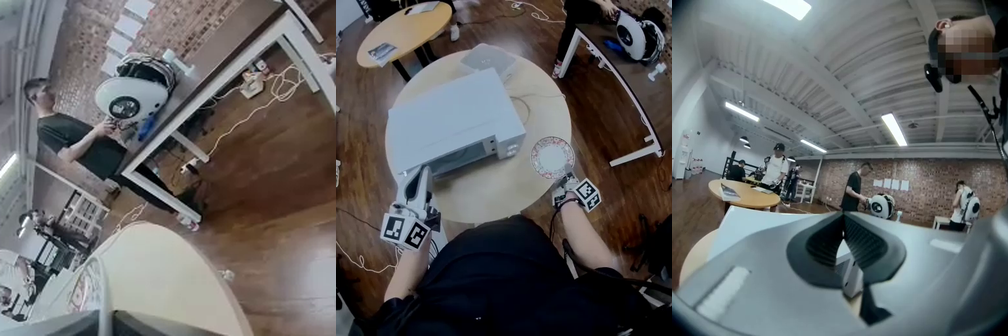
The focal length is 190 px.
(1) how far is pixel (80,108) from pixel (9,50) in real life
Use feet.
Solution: The distance is about 4.6 ft.
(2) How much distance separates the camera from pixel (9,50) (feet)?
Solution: Roughly 6.9 ft.
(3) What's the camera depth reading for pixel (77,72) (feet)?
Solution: 8.5 ft, roughly.
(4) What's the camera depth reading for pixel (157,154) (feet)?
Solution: Its depth is about 10.8 ft.
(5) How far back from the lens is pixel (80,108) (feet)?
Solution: Looks like 9.9 ft.
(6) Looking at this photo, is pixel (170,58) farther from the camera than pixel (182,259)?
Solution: Yes
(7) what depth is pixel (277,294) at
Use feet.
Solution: Close to 2.3 ft.
